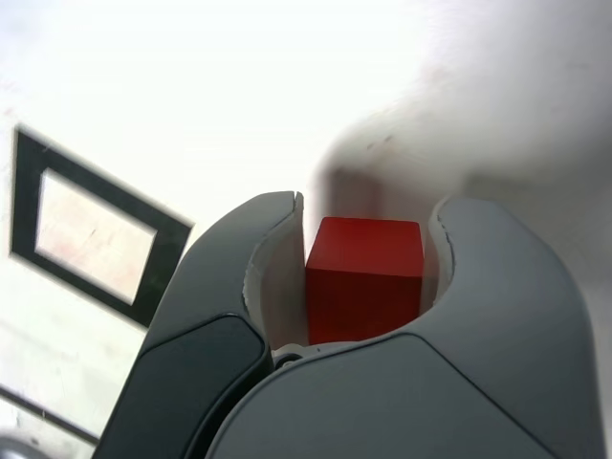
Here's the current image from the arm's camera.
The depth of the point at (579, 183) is 143 mm.
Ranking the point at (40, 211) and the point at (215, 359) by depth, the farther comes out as the point at (40, 211).
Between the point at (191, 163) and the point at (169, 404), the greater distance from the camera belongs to the point at (191, 163).
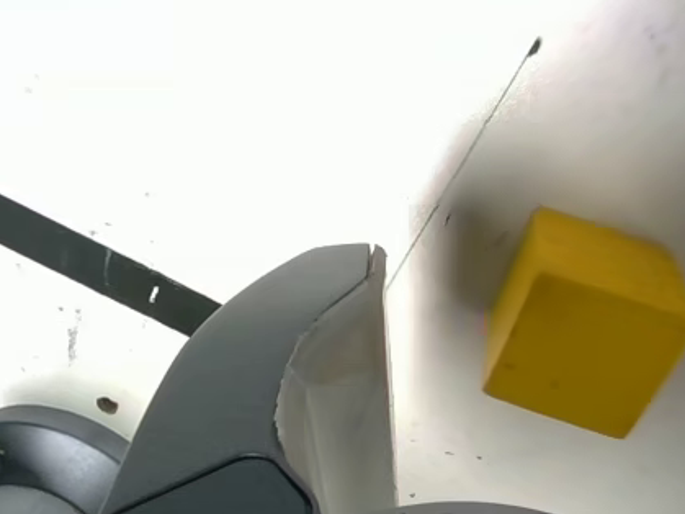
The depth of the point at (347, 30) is 170 mm.
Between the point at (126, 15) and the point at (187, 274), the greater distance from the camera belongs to the point at (187, 274).
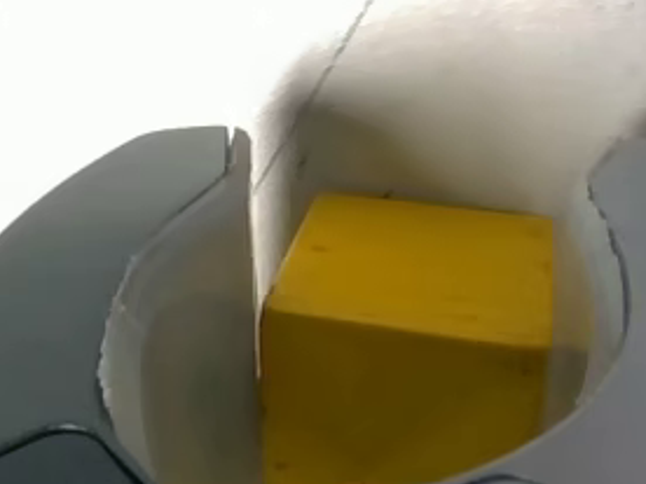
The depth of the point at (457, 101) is 153 mm.
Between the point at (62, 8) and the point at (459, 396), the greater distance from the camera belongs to the point at (62, 8).
